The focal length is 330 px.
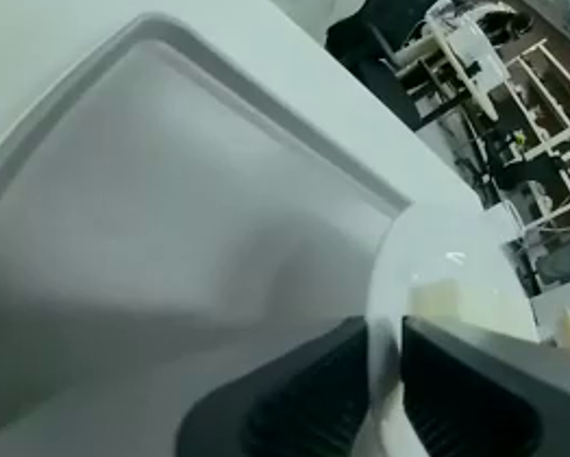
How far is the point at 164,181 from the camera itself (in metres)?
0.133

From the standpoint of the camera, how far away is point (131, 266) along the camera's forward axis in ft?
0.376

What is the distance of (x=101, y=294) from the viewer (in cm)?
10.5

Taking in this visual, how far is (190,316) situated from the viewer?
12.1cm

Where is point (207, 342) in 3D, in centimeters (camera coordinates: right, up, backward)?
(-2.8, -4.1, -12.2)

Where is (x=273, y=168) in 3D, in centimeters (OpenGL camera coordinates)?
(-0.7, 3.1, -17.4)

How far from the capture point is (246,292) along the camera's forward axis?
0.457ft

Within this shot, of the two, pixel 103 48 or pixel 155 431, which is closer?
pixel 155 431

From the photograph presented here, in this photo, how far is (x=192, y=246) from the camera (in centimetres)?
13.2

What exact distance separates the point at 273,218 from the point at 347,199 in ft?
0.208

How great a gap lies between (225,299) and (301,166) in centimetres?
9.0

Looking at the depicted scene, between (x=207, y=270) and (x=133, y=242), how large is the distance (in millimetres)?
29

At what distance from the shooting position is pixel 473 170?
2891mm

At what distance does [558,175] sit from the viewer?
248.6cm

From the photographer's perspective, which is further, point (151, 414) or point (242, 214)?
point (242, 214)

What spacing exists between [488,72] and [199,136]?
2.050 metres

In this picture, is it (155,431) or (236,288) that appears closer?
(155,431)
